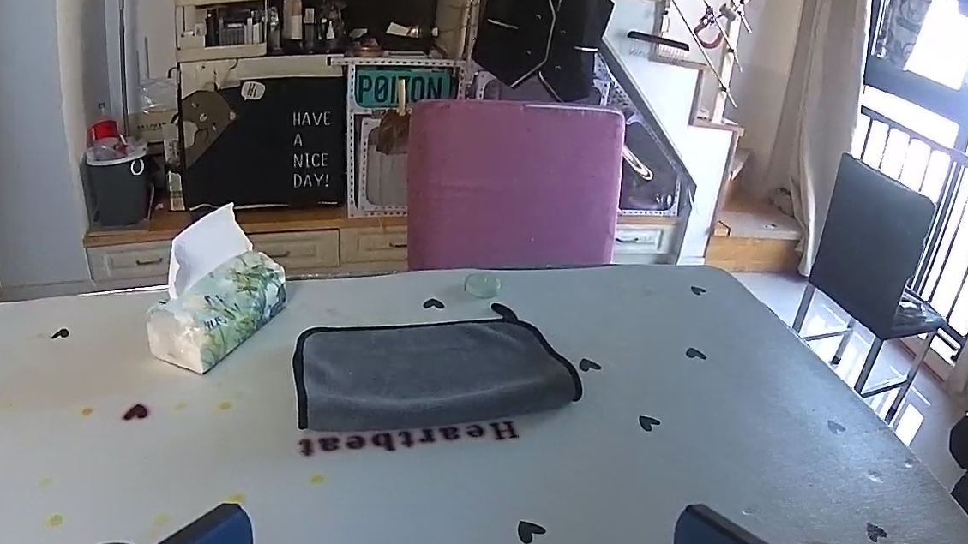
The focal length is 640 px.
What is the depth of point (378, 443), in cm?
61.3
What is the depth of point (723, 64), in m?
2.194
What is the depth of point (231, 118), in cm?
201.9
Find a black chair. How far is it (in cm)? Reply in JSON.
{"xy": [868, 266], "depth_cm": 164.1}
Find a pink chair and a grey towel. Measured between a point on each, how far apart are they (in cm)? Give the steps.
Pink chair: pixel (514, 182), depth ≈ 204.8 cm
Grey towel: pixel (435, 375), depth ≈ 69.5 cm
Difference in the image plane ≈ 63.3 cm
Depth difference = 204.8 - 69.5 = 135.3 cm
Distance = √(difference in the image plane² + depth difference²) = √(63.3² + 135.3²) = 149.4 cm
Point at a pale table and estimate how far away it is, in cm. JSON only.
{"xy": [35, 421], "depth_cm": 57.7}
